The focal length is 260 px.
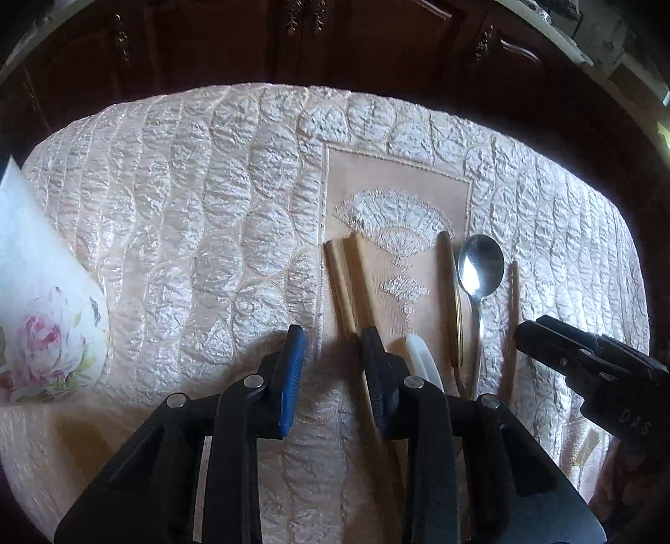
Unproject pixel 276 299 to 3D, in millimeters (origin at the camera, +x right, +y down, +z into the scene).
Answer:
(-29, 13, 132)

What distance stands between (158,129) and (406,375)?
0.20 metres

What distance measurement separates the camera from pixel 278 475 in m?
0.10

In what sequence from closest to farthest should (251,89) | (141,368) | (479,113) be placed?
1. (141,368)
2. (251,89)
3. (479,113)

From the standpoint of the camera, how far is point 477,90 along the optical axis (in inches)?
19.04

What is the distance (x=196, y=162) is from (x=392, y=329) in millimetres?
153

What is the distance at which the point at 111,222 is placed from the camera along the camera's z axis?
127 millimetres

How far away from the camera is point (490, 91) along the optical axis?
1.567 feet

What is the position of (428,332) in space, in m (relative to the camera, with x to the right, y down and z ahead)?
(0.054, 0.033, 0.135)

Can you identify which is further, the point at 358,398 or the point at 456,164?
the point at 456,164

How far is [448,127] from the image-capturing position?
0.481 feet

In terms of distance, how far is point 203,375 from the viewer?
112 mm

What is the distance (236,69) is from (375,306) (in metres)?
0.61

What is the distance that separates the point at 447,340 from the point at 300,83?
61.6cm

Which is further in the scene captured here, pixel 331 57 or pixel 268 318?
pixel 331 57

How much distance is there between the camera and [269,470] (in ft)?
0.31

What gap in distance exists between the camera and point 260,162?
0.14 metres

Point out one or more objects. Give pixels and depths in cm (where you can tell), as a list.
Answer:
- metal spoon (480, 272): 15.0 cm
- white ceramic spoon (423, 360): 12.4 cm
- dark chopstick (452, 301): 14.4 cm
- cup (38, 310)
